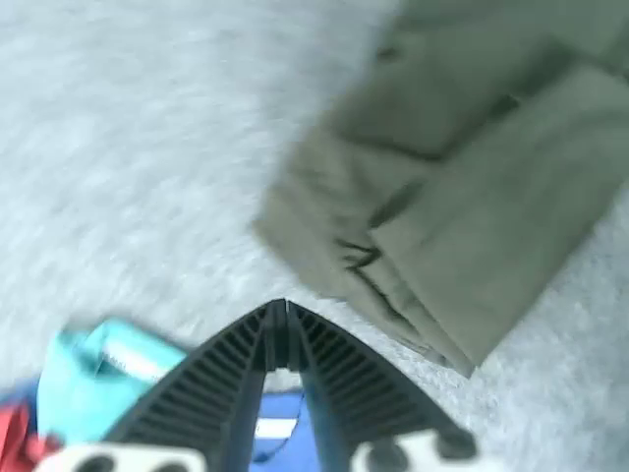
point (213, 146) depth from viewpoint (cm) = 26
deeper of point (65, 349) and point (313, 135) = point (65, 349)
farther item, point (311, 440) vs point (431, 193) = point (311, 440)
estimated 3D distance, point (213, 146) to point (431, 193) (cm) = 13
depth at point (389, 388) (cm) = 9
point (138, 160) depth estimate (cm) = 27
